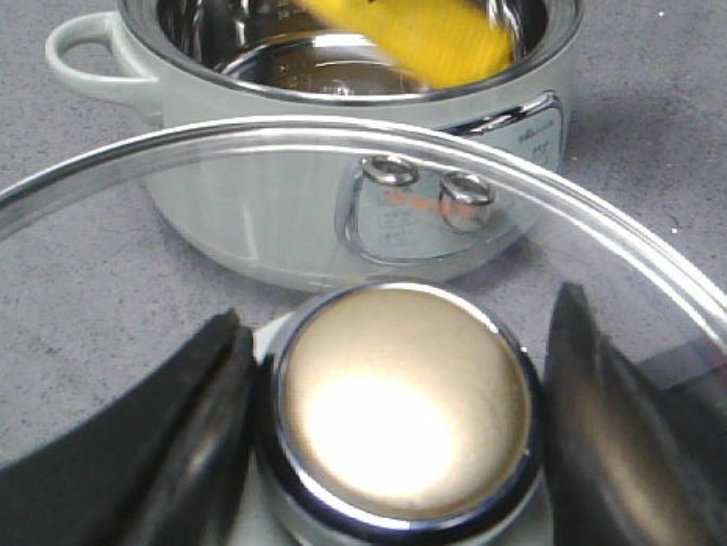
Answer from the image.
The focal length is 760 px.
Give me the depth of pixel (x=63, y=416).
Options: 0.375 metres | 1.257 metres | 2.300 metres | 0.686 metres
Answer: 0.375 metres
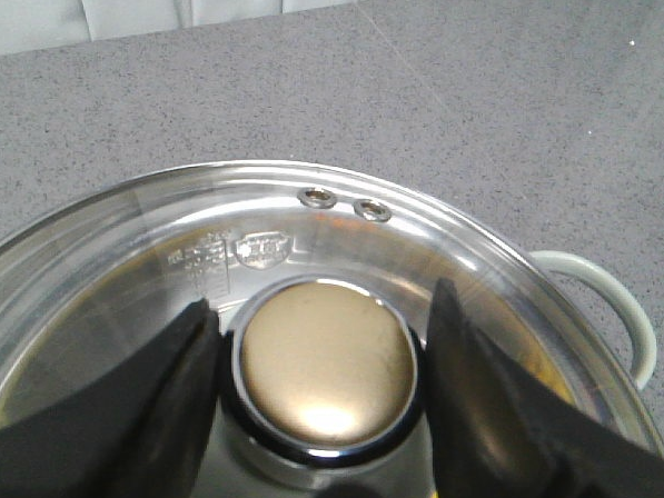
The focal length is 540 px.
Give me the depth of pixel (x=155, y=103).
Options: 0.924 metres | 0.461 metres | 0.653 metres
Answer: 0.461 metres
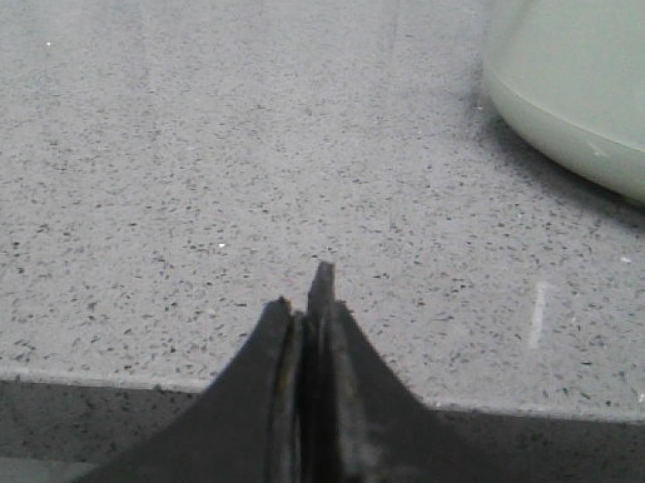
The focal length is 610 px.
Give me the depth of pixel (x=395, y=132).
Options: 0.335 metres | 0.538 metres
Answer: 0.335 metres
